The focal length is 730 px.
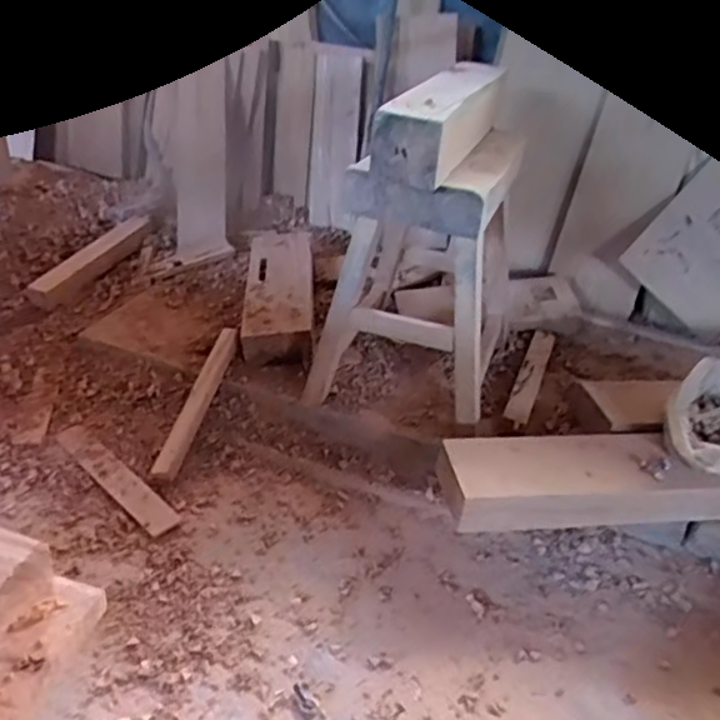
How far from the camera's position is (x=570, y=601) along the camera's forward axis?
1.163 metres

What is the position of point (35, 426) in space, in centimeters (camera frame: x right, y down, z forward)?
(-63.6, 13.1, 143.6)

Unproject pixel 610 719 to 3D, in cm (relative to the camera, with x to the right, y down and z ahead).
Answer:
(34.4, 49.3, 100.4)

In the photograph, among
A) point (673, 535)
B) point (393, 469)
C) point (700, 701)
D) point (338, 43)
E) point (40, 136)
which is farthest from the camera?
point (40, 136)

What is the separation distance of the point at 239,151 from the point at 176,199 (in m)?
0.235

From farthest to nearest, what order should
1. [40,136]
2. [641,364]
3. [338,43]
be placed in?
[40,136] → [338,43] → [641,364]

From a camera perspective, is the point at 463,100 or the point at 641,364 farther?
the point at 641,364

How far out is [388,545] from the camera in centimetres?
124.5

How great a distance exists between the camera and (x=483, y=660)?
1076mm

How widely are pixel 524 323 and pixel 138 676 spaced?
3.545ft

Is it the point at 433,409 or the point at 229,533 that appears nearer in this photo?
the point at 229,533

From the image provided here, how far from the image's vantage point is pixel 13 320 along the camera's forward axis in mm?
1687

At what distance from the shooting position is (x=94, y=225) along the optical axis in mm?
2036

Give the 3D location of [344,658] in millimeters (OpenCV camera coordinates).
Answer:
(-23, 434, 1066)

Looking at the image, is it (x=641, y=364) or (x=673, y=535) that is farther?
(x=641, y=364)

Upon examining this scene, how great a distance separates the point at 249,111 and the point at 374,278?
0.803m

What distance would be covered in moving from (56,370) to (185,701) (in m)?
0.813

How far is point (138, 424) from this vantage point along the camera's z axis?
143.3 cm

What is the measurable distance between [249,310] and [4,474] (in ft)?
1.866

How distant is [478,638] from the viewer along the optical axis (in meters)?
1.112

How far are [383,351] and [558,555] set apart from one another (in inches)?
22.34

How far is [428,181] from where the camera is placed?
107.5cm

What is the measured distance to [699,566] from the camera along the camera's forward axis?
1.152 m
